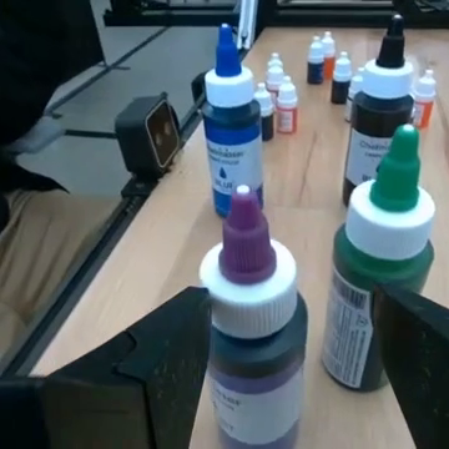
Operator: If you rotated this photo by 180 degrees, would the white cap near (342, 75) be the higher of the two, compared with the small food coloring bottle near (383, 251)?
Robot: No.
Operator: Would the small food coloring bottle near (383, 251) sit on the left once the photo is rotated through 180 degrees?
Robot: Yes.
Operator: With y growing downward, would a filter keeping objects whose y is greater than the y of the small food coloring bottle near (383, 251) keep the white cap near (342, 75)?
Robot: No.
